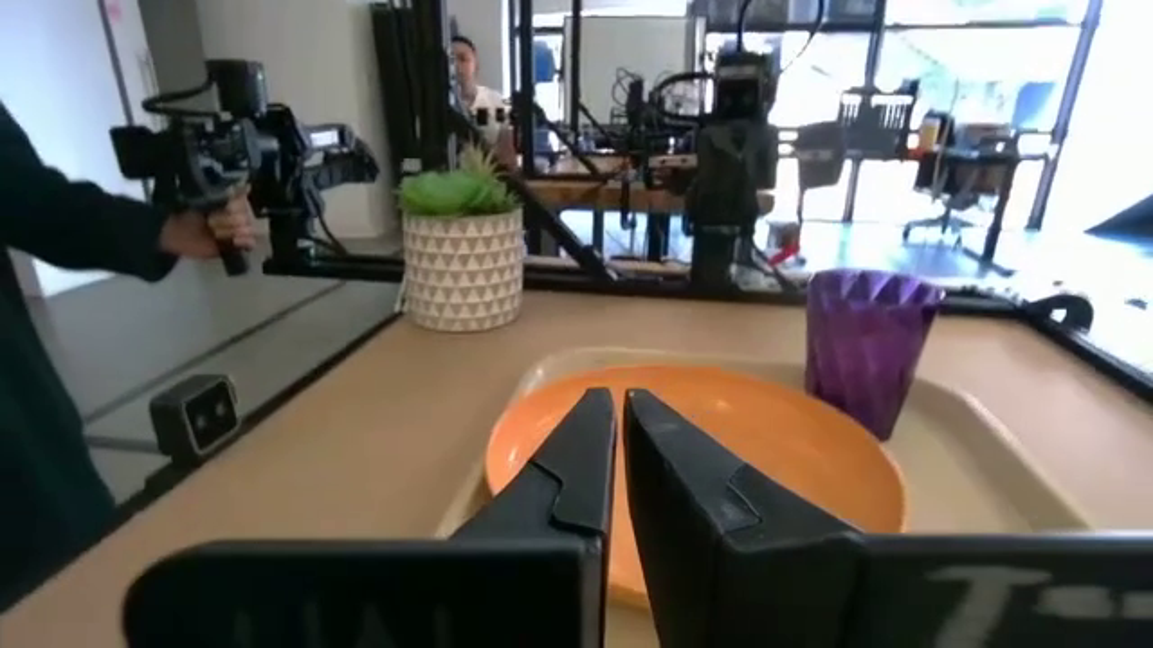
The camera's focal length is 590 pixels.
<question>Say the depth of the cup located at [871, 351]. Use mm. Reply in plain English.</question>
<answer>The cup located at [871, 351] lies at roughly 411 mm from the camera.</answer>
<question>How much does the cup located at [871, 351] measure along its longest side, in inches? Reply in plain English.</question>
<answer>The longest visible dimension of the cup located at [871, 351] is 4.5 in.</answer>
